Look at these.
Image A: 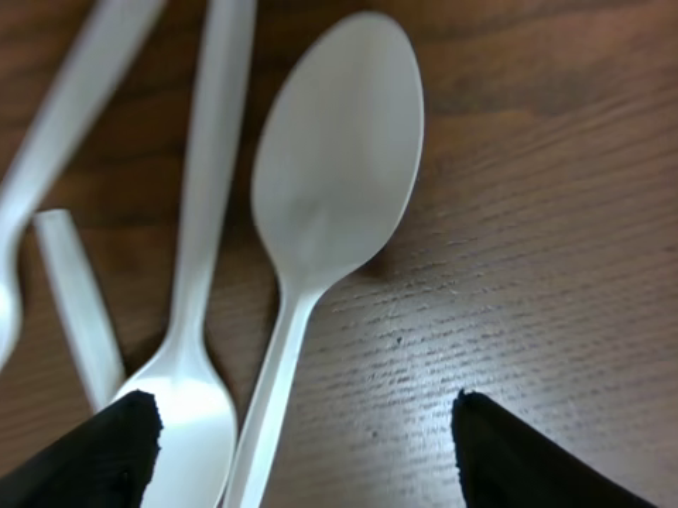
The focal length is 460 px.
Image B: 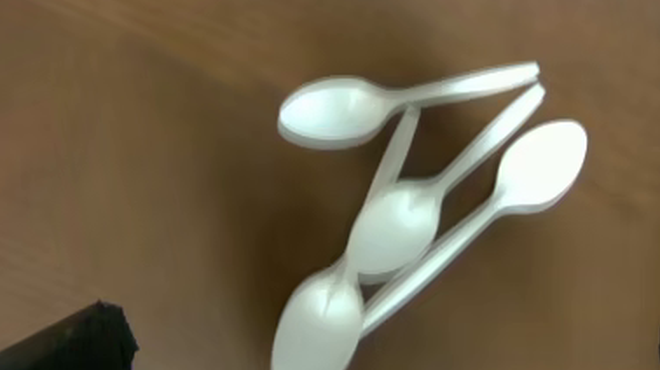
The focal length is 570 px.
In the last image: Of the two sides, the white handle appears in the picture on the right.
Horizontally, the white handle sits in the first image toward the left.
